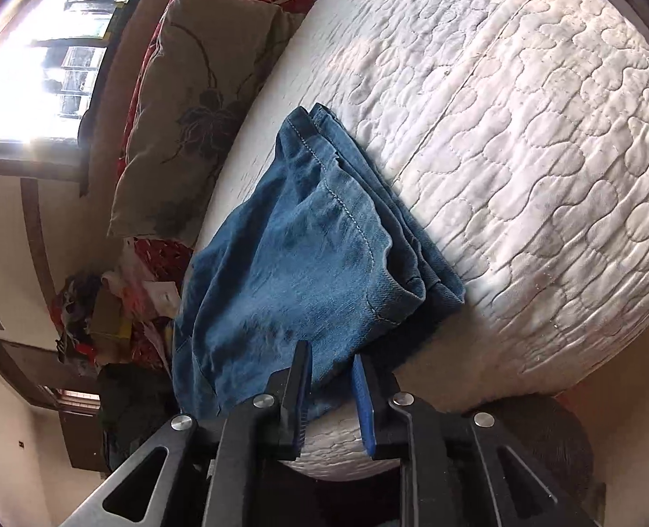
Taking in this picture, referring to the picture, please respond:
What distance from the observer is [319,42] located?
26.0 centimetres

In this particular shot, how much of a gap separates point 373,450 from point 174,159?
0.614 m

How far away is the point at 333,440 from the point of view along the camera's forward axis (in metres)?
0.193

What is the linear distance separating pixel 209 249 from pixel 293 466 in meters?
0.296

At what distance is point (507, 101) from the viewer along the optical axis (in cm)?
9.3

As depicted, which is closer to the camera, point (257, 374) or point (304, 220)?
point (304, 220)

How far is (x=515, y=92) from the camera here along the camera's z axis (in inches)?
3.47

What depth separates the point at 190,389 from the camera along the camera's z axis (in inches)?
14.77

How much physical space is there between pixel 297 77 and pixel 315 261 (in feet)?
0.877

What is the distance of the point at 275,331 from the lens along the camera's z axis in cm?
20.0

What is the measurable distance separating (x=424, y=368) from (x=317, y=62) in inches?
12.61

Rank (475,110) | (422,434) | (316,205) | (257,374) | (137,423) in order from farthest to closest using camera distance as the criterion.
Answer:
(137,423)
(257,374)
(316,205)
(475,110)
(422,434)

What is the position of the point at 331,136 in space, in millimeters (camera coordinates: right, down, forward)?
(5, -97, 192)

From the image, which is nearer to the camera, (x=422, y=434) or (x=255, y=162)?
(x=422, y=434)

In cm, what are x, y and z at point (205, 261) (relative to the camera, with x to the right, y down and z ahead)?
(-15.3, -0.4, 32.8)

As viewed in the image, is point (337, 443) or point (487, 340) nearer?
point (487, 340)

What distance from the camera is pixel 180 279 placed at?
87.1 cm

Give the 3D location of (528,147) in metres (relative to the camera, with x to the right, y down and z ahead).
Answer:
(0.091, -0.054, 0.088)

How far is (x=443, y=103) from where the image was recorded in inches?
4.88

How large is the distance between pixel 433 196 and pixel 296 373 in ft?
0.350

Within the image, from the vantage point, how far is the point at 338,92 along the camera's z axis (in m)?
0.208

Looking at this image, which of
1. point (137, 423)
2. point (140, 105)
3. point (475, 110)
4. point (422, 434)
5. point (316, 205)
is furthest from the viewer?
point (137, 423)

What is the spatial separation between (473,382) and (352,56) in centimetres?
27.2
